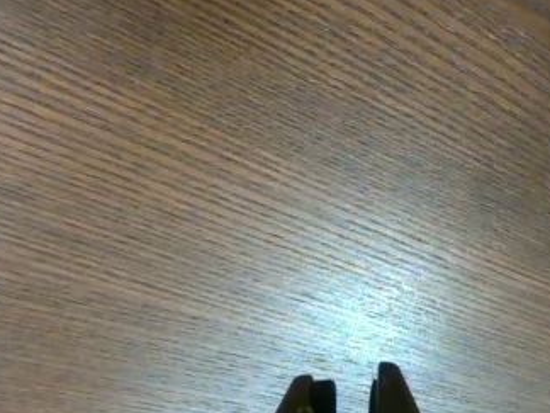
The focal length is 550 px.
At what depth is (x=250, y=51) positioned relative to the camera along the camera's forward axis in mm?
115

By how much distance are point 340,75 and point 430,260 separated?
0.196ft

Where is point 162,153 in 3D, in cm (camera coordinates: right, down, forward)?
(-2.5, -1.2, 12.5)

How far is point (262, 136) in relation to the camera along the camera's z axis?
4.93 inches

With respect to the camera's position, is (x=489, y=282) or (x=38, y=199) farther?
(x=489, y=282)

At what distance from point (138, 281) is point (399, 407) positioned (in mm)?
83

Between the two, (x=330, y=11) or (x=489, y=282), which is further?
(x=489, y=282)

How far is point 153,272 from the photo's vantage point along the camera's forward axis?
0.142m

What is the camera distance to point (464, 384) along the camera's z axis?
0.178 meters

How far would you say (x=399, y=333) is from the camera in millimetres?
162

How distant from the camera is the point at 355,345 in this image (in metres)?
0.163

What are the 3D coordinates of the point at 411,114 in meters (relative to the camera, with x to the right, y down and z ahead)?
(0.032, -0.021, 0.126)

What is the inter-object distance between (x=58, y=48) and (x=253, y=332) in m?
0.087

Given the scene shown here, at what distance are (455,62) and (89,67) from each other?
7.8 centimetres

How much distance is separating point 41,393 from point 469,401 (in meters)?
0.134

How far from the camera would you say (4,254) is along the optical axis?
13.5 cm

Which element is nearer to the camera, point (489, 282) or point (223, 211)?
point (223, 211)

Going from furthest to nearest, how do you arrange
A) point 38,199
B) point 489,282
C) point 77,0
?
point 489,282 → point 38,199 → point 77,0

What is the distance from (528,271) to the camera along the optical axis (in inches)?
6.10

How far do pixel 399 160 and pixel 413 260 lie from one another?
32 millimetres

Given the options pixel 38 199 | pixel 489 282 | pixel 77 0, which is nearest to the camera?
pixel 77 0

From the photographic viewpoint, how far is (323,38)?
11.5cm

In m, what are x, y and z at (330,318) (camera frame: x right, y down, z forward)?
(0.016, 0.032, 0.156)
